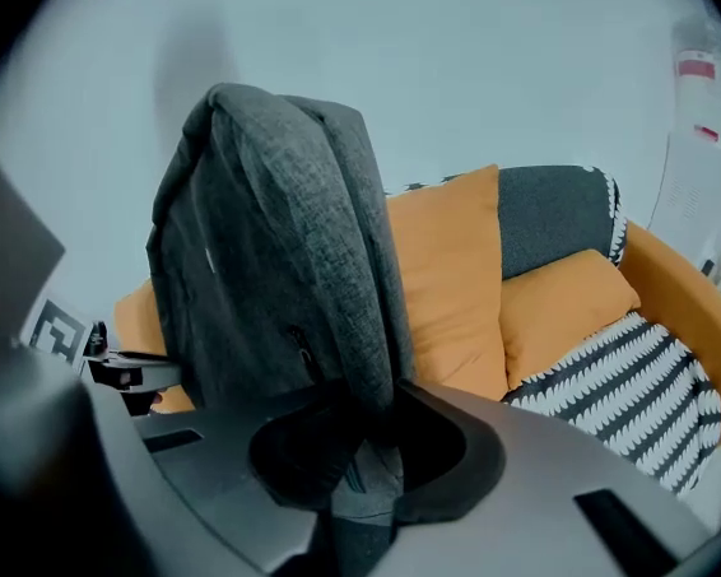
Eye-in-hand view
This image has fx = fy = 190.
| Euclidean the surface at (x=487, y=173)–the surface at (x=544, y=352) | 0.34 m |
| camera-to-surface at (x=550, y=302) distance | 0.25 m |
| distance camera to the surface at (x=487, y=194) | 0.23 m |
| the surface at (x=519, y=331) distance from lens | 0.27 m |
